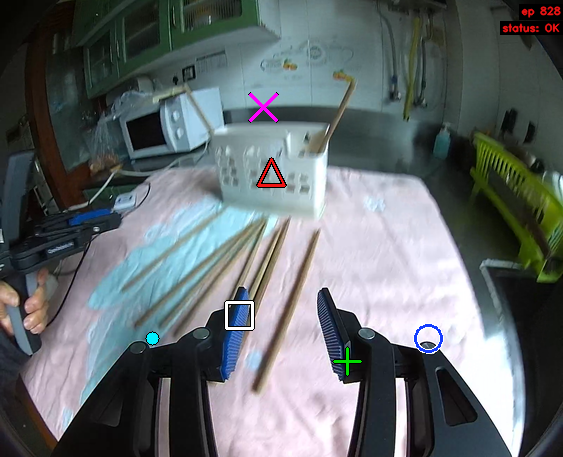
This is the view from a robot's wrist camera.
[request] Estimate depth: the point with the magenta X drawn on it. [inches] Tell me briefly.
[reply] Looks like 36.0 inches.
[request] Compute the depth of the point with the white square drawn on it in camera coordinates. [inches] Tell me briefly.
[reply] It's about 3.6 inches away.
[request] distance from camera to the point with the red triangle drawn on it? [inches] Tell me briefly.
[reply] The depth is 12.6 inches.
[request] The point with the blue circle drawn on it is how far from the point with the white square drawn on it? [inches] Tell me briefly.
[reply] Best guess: 8.5 inches.
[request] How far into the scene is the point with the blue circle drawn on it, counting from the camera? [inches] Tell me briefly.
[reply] Looks like 7.1 inches.
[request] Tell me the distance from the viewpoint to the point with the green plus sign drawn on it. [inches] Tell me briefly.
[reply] Approximately 2.7 inches.
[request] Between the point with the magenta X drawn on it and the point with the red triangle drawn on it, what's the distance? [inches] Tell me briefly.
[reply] They're about 31.8 inches apart.
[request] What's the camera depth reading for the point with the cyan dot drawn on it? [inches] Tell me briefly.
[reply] It's roughly 8.0 inches from the lens.
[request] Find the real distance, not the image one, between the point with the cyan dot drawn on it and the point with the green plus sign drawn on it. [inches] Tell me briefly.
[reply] Roughly 9.2 inches.
